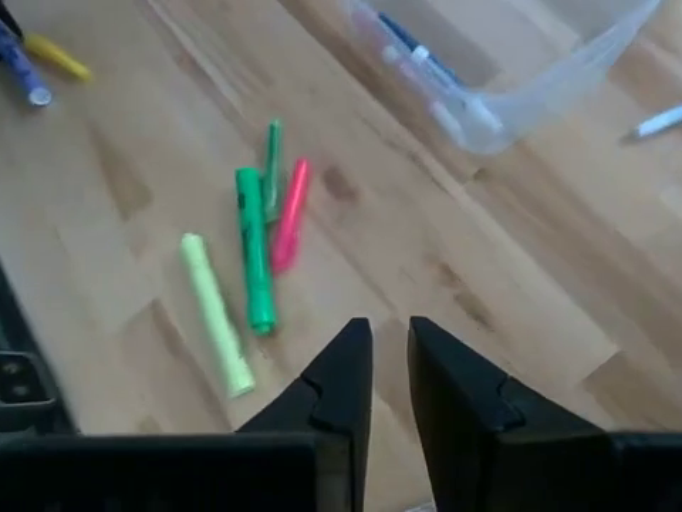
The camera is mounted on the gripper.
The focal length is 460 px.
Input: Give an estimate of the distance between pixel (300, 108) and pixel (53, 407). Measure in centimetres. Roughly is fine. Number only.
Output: 28
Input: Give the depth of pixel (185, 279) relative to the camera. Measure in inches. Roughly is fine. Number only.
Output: 13
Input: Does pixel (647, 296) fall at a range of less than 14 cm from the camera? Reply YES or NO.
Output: NO.
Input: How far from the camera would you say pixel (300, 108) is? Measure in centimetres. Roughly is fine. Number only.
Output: 36
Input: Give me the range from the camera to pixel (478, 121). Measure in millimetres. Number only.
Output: 331
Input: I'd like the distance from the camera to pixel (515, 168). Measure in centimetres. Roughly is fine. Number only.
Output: 32
